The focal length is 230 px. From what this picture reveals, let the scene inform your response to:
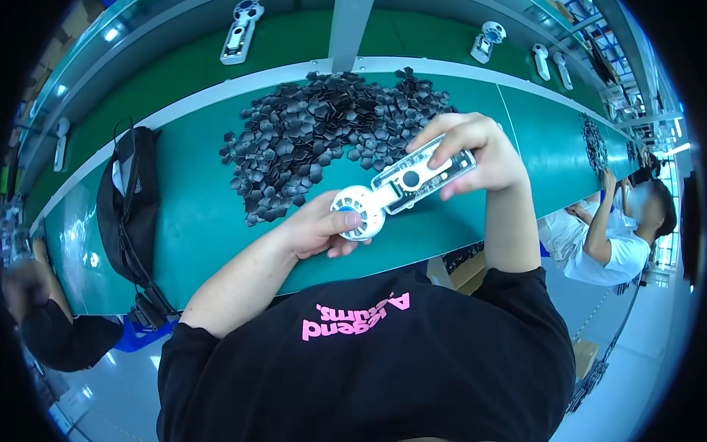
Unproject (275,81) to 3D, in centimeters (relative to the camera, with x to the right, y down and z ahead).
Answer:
(-13.3, -24.3, 32.7)

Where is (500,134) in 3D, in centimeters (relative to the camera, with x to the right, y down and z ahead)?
(14.5, -8.6, 18.1)

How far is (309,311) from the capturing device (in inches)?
10.03

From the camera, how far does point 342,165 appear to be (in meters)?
0.35

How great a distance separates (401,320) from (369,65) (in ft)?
1.36

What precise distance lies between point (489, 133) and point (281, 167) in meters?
0.27

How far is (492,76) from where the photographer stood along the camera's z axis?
0.41 metres

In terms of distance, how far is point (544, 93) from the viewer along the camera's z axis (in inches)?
16.76

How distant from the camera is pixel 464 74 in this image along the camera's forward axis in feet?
1.28

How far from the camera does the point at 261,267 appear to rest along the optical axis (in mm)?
272

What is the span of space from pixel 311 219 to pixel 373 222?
6.9 cm

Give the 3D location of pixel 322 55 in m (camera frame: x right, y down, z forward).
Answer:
(-0.053, -0.298, 0.330)

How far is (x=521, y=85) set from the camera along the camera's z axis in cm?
41.2

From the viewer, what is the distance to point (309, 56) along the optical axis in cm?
32.9

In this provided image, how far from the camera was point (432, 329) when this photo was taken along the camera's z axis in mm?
206

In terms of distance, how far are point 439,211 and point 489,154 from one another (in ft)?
0.69

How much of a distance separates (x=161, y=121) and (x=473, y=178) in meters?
0.52
